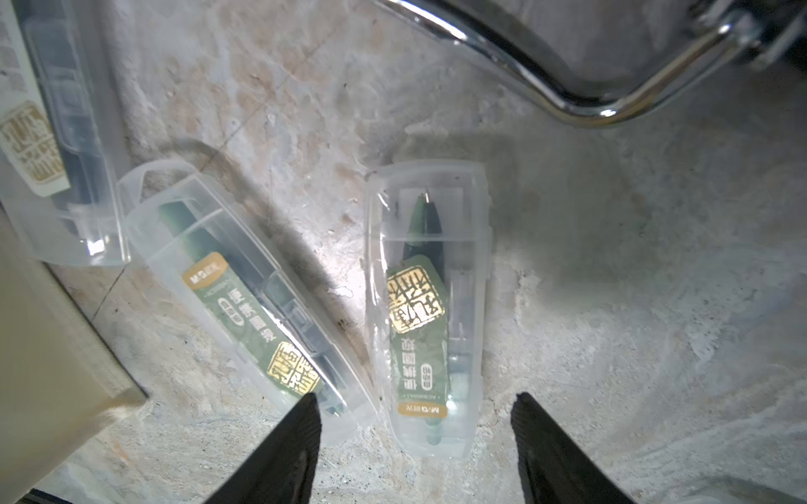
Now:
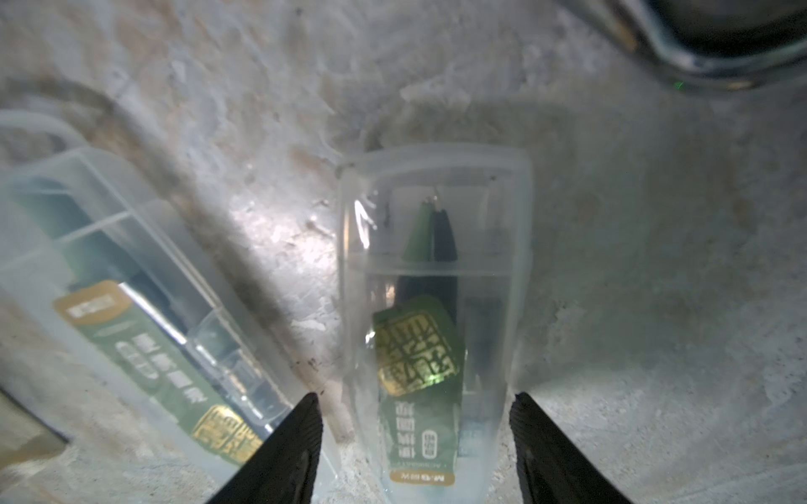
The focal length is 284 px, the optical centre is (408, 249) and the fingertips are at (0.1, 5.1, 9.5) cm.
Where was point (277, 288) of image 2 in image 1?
[320, 263]
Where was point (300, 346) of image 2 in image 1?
[334, 309]
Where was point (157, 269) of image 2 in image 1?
[242, 245]
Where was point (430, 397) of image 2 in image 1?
[425, 334]
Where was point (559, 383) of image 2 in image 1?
[528, 341]
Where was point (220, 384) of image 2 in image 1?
[284, 326]
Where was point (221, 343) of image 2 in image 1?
[282, 294]
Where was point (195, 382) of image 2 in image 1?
[268, 324]
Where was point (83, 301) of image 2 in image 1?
[199, 270]
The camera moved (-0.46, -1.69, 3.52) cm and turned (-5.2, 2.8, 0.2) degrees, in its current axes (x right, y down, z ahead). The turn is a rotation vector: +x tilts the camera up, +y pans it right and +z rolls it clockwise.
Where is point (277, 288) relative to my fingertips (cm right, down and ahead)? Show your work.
In image 1: (320, 263)
Lens distortion: small
Corrected for the turn = (320, 263) rotated by (5.2, -2.8, -0.2) degrees = (305, 238)
Parallax in y = 238 − 288 = -50 px
Pixels from centre = 238 − 249 = -11 px
Depth = (focal length × move down − pixels from centre × move ahead) ÷ parallax = (284 × (-1.69) − (-11) × 3.52) ÷ (-50) = (-479.96 − (-38.72)) ÷ (-50) = -441.24 ÷ (-50) = 8.8 cm
Right of the camera = (x − centre x) × depth ÷ focal length = (277 − 408) × 8.8 ÷ 284 = -4.1 cm
Down from the camera = (y − centre y) × depth ÷ focal length = (288 − 249) × 8.8 ÷ 284 = 1.2 cm
Offset = (right, down, depth) − fingertips = (-4.1, 1.2, 8.8) − (0.1, 5.1, 9.5) = (-4.2, -3.9, -0.7) cm
Between the fingers? no
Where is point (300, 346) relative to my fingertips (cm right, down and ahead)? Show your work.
In image 1: (334, 309)
Lens distortion: small
Corrected for the turn = (334, 309) rotated by (5.2, -2.8, -0.2) degrees = (320, 283)
Parallax in y = 283 − 346 = -63 px
Pixels from centre = 283 − 249 = 34 px
Depth = (focal length × move down − pixels from centre × move ahead) ÷ parallax = (284 × (-1.69) − 34 × 3.52) ÷ (-63) = (-479.96 − 119.68) ÷ (-63) = -599.64 ÷ (-63) = 9.5 cm
Right of the camera ≈ -3.6 cm
Down from the camera ≈ 3.0 cm
Offset = (right, down, depth) − fingertips = (-3.6, 3.0, 9.5) − (0.1, 5.1, 9.5) = (-3.7, -2.1, 0.0) cm
Between the fingers? maybe
